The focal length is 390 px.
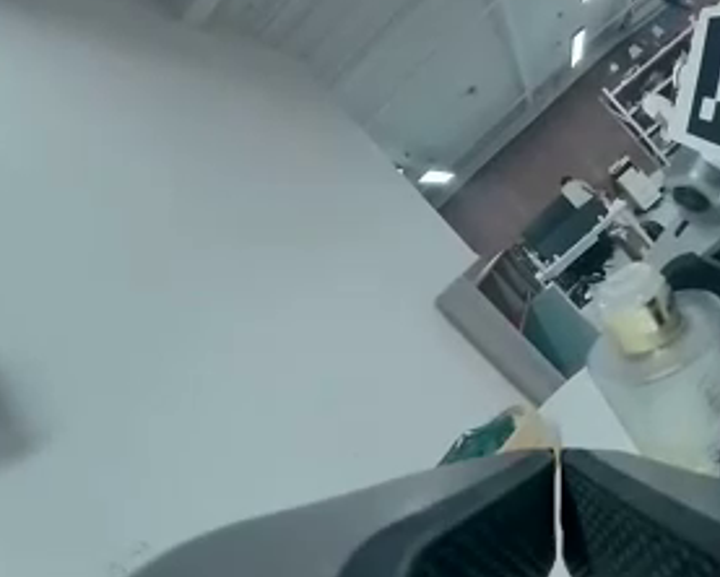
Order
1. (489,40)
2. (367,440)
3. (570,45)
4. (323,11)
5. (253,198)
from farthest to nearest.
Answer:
(570,45) > (489,40) > (323,11) > (253,198) > (367,440)

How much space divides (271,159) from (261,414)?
2.938ft

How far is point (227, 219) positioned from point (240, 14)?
1.464 metres

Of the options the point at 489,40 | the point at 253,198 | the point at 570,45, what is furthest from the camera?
the point at 570,45

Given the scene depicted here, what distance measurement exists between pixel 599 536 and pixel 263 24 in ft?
7.911

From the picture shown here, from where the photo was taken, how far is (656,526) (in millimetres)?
56

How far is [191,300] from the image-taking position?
0.743 meters

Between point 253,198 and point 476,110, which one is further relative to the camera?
point 476,110

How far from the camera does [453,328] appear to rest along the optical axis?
52.24 inches

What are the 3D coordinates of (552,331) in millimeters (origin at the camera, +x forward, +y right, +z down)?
(1486, 767, 194)

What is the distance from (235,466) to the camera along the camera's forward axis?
57.9 cm

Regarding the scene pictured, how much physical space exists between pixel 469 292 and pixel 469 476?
48.47 inches

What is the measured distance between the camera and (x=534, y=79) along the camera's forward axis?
442.4cm

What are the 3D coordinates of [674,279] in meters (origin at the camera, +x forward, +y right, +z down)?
(0.143, 0.143, -0.002)

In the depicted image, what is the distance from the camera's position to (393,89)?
317.0 centimetres

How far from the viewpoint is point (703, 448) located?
4.42 inches

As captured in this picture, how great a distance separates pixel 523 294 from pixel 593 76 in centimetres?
443.1

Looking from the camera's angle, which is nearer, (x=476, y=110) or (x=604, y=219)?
(x=604, y=219)

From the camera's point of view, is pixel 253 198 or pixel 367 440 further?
pixel 253 198

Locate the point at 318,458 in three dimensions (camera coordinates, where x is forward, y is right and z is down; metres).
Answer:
(0.671, -0.080, 0.277)

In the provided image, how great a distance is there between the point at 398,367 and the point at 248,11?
6.141 ft

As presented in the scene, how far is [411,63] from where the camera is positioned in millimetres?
2986

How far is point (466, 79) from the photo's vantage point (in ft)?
12.191
